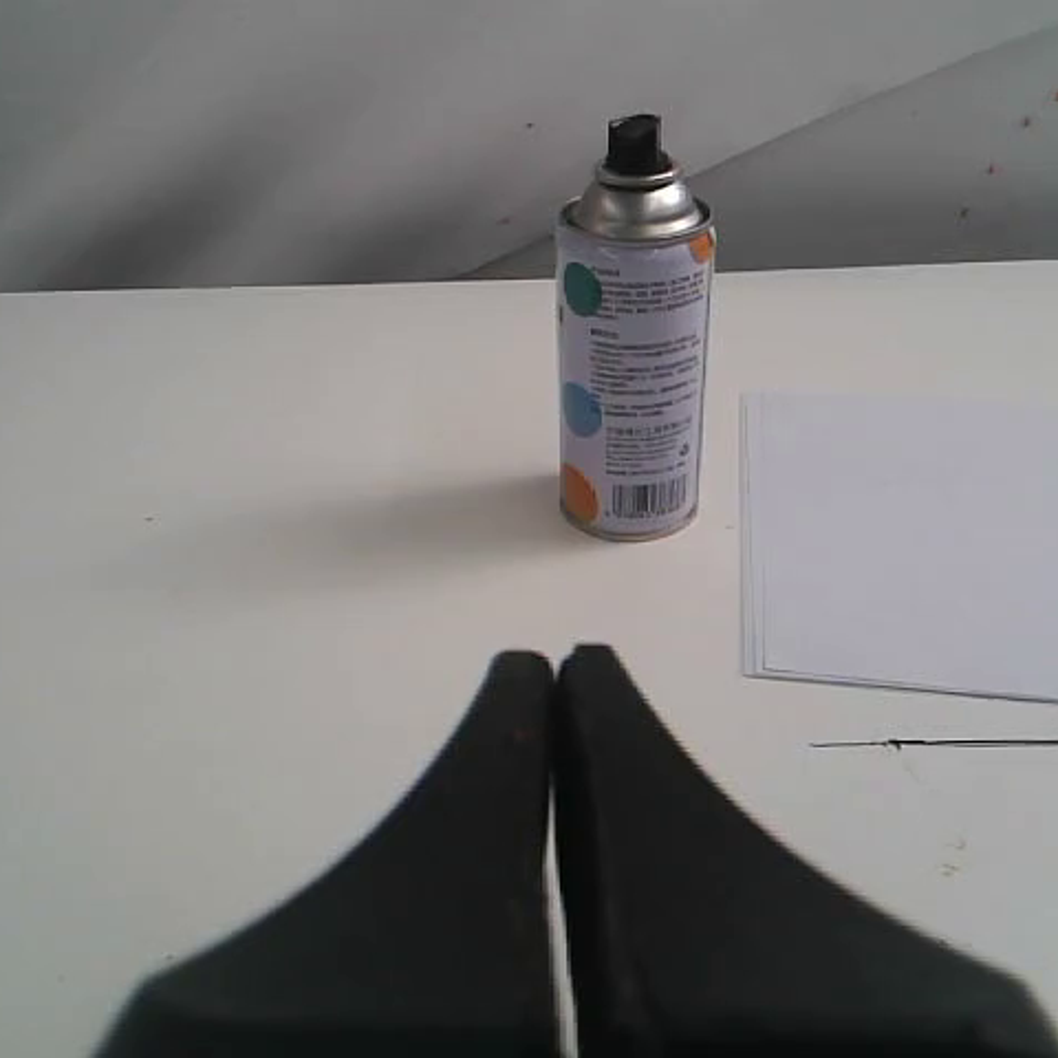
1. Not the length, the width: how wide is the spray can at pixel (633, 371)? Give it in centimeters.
5.7
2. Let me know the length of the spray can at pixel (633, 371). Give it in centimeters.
16.9
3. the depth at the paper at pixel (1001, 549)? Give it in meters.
0.444
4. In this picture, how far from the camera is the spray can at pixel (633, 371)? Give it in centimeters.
41.0
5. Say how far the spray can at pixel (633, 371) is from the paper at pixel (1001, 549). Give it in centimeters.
17.1
